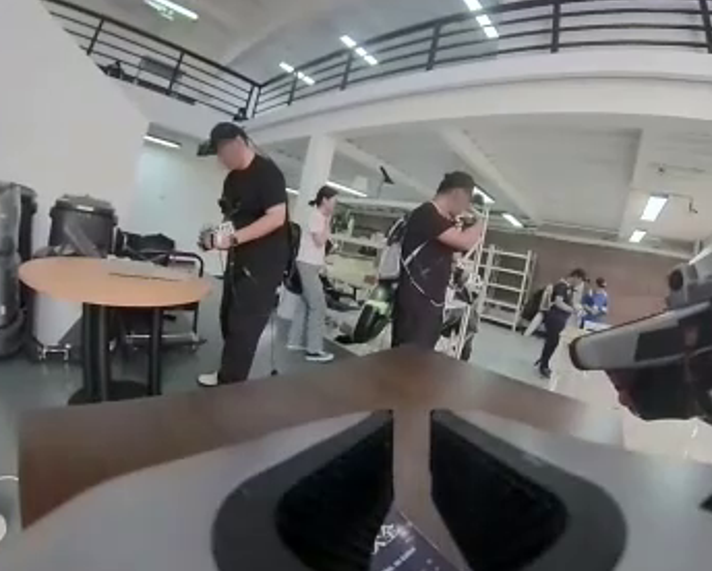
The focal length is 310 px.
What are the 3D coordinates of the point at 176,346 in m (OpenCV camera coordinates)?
(-1.486, 0.519, 2.480)

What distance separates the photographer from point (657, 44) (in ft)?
4.180

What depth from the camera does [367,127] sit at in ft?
9.891

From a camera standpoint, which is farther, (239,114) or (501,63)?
(239,114)

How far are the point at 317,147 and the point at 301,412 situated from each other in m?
3.528

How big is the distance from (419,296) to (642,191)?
3414mm

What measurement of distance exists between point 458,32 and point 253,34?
5.806 m

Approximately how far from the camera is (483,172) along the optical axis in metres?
3.732

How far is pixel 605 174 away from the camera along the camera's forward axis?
9.628 ft

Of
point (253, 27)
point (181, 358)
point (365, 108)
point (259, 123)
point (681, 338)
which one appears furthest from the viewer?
point (253, 27)

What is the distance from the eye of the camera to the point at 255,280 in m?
1.835

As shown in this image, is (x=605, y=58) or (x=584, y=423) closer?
(x=584, y=423)

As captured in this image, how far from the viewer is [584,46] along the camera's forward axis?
167.4 centimetres

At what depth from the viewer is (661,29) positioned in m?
1.222

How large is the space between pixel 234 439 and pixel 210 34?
9195 millimetres

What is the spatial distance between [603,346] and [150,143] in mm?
6564

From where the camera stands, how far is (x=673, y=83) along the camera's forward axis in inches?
44.79

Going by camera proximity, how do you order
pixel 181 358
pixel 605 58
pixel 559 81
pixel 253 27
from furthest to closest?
pixel 253 27 > pixel 181 358 > pixel 559 81 > pixel 605 58

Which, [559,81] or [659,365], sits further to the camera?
[559,81]

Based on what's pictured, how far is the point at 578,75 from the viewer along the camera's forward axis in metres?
1.551

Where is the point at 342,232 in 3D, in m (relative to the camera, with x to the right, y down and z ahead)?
(-0.159, -0.591, 3.500)

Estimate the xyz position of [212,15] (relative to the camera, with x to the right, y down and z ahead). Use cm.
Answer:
(-364.0, -615.5, 561.3)

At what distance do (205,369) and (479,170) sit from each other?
3.723 meters
